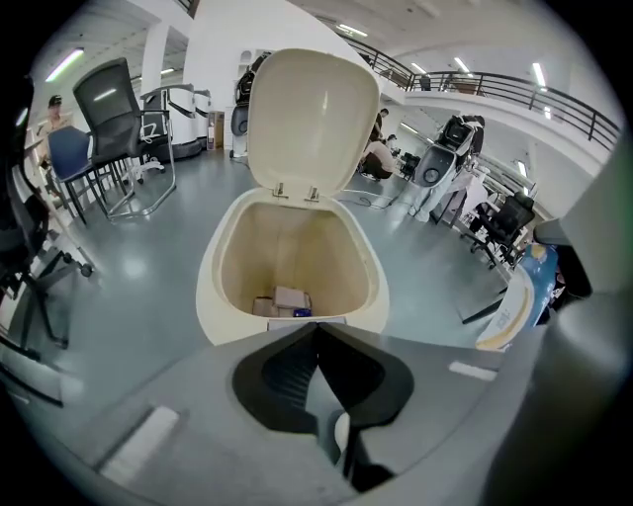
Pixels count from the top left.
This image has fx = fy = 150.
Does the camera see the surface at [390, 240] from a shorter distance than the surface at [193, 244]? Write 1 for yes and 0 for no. 0
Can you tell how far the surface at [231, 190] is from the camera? roughly 1067 millimeters
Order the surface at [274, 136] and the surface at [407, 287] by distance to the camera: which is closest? the surface at [274, 136]
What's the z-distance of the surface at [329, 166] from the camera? roughly 263 millimeters
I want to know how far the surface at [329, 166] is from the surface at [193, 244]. roughly 736 millimeters
